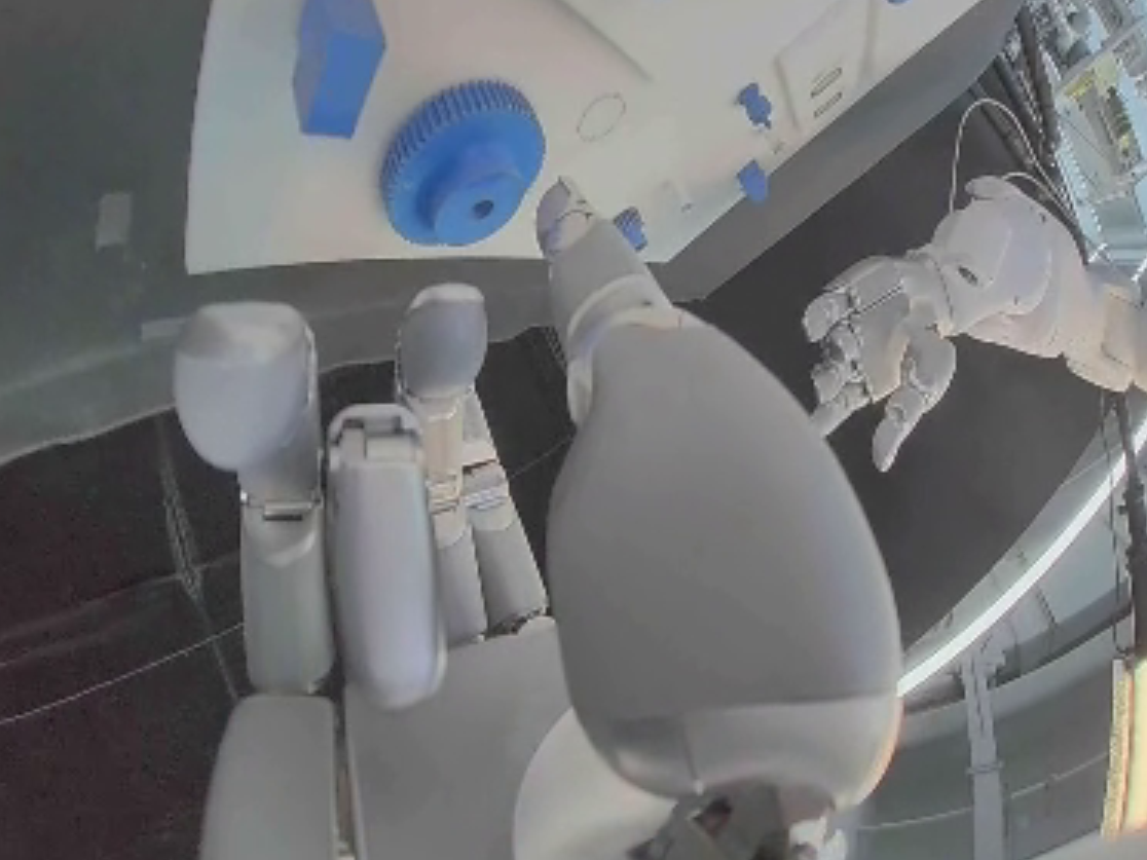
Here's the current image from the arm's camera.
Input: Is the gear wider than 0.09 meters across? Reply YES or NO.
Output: NO.
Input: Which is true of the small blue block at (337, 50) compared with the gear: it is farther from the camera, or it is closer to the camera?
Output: Closer.
